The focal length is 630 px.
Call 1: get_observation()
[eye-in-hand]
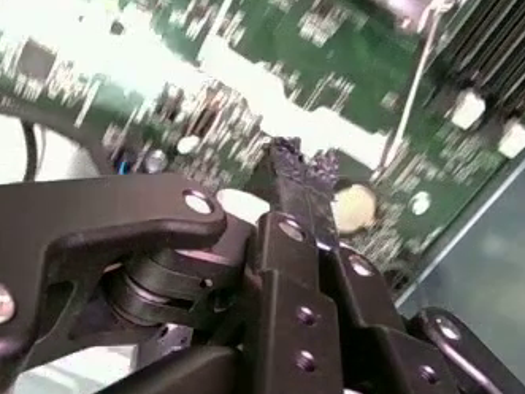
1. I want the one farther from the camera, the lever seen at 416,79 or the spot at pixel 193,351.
It would be the lever seen at 416,79.
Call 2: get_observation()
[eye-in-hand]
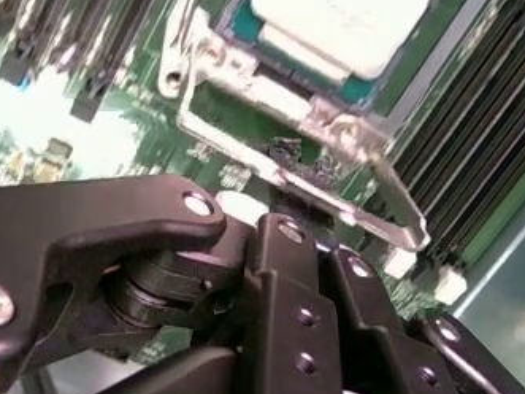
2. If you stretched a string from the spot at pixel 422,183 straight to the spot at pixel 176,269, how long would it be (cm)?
That's roughly 11.4 cm.
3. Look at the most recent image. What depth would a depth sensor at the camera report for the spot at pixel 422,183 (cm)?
The spot at pixel 422,183 sits about 20.1 cm away.
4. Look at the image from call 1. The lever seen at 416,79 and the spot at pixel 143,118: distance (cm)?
About 9.5 cm, straight-line.
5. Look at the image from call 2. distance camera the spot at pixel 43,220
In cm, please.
Somewhere near 8.8 cm.
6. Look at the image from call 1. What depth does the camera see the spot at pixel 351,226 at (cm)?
The spot at pixel 351,226 sits about 24.2 cm away.
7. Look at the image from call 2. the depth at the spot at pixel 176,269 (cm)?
10.9 cm or so.
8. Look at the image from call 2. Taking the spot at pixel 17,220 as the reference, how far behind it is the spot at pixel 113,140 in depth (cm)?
My estimate is 10.4 cm.
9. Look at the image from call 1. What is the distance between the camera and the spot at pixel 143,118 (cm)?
Around 22.3 cm.
